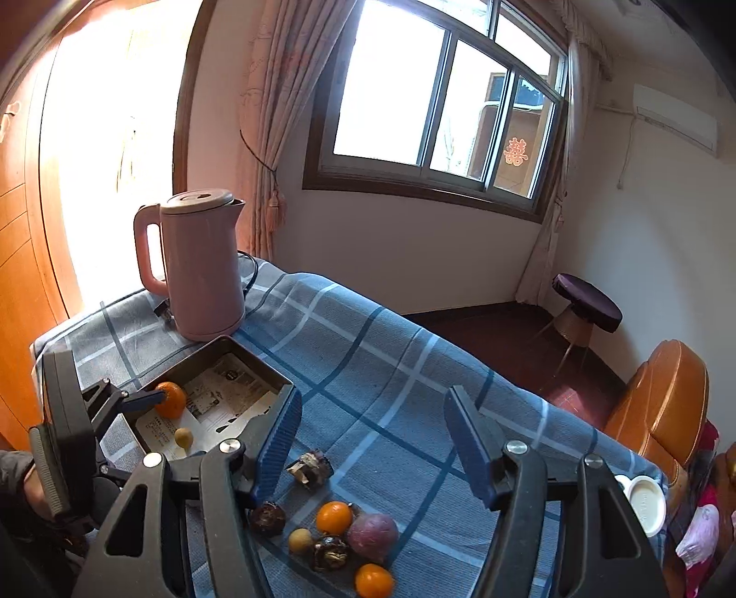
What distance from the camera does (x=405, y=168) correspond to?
4.192 ft

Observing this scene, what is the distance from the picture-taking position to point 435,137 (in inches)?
48.09

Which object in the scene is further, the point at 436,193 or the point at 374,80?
the point at 436,193

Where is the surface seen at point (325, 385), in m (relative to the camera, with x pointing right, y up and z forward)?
(-0.067, -0.101, 0.402)

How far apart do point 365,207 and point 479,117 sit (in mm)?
957

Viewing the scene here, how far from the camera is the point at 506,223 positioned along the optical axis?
1.718 meters

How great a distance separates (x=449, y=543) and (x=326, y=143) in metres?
1.291

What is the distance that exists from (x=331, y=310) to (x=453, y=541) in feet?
1.295

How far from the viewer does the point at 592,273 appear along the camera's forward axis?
180.5 cm

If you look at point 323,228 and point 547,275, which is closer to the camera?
point 323,228

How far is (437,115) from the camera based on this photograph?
1.148 meters

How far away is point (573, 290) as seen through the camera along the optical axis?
1526 millimetres

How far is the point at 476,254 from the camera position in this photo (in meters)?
1.757

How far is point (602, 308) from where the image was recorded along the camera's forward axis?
1.408m

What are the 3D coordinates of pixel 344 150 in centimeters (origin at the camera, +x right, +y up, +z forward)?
(-12.2, 76.5, 113.4)

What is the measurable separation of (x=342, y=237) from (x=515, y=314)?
1.665 m

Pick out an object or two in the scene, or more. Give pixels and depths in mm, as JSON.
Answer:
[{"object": "tan fruit", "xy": [300, 541], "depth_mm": 199}, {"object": "dark stool", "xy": [587, 303], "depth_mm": 1429}, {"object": "purple fruit", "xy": [373, 531], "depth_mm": 202}, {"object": "tray", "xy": [258, 372], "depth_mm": 375}]
